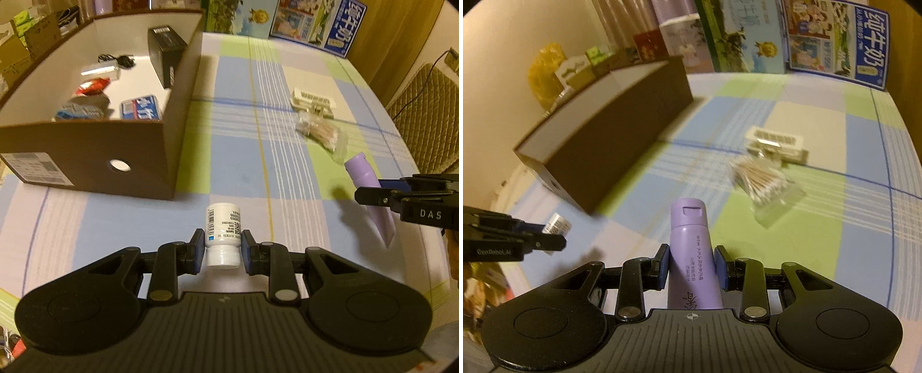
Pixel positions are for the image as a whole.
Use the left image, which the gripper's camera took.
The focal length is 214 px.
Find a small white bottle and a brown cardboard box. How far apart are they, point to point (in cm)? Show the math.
Small white bottle: at (223, 226), depth ~ 14.5 cm
Brown cardboard box: at (85, 154), depth ~ 16.2 cm
Difference across the image ~ 13.5 cm
Depth difference = 16.2 - 14.5 = 1.7 cm
Total distance = sqrt(difference across the image**2 + depth difference**2) = sqrt(13.5**2 + 1.7**2) = 13.6 cm
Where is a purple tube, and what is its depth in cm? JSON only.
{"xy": [363, 172], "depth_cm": 19.5}
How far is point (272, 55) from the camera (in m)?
0.462
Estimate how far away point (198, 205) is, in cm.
23.8
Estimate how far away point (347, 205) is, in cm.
26.2
